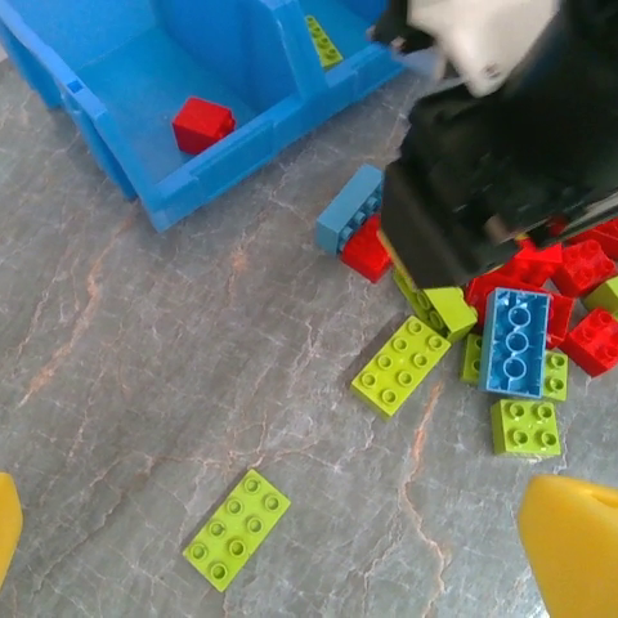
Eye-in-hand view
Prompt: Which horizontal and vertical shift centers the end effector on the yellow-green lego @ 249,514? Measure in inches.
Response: Left: 0.4 in, then down: 6.7 in.

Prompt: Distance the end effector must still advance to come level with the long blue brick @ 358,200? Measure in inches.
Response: 11.6 in.

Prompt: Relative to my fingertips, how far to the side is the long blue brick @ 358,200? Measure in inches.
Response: Right: 2.5 in.

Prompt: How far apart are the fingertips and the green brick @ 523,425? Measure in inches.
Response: 10.4 in.

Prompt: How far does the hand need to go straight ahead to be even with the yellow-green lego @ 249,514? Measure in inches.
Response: 5.9 in.

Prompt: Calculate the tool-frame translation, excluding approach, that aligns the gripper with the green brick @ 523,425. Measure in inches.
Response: Right: 6.1 in, then down: 4.8 in.

